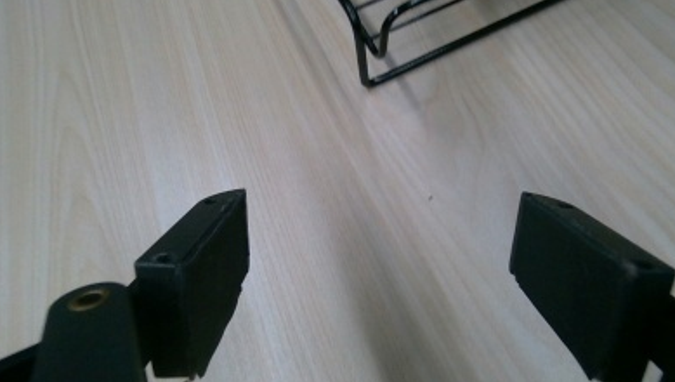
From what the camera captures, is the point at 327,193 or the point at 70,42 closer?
the point at 327,193

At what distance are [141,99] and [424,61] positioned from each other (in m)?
0.151

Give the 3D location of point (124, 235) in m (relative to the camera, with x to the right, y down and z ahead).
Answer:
(-0.100, 0.021, 0.177)

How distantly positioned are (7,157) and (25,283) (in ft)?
0.243

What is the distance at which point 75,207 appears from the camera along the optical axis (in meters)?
0.186

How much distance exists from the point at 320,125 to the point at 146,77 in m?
0.106

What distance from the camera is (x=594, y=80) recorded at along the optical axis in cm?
17.1

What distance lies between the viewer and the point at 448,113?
17.5 centimetres

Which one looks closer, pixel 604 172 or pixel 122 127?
pixel 604 172

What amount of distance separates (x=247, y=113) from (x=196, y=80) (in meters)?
0.038

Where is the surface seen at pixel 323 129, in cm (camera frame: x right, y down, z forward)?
(-0.7, -3.0, 18.2)

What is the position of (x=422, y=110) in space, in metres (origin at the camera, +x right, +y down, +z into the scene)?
(0.040, -0.038, 0.178)

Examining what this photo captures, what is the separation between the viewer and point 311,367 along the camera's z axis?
147mm

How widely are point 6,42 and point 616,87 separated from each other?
0.343 metres

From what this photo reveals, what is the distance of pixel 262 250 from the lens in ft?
0.543

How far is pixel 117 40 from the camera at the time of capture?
0.729 feet

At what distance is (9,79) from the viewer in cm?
22.3

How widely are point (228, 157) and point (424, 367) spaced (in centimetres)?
12.6

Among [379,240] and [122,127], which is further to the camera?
[122,127]

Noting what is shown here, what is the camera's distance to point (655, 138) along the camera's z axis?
0.515ft

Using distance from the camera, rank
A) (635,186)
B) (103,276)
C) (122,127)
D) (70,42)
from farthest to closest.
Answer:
1. (70,42)
2. (122,127)
3. (103,276)
4. (635,186)

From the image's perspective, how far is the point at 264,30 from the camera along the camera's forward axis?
20.9cm

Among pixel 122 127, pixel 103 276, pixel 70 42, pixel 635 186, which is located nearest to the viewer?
pixel 635 186
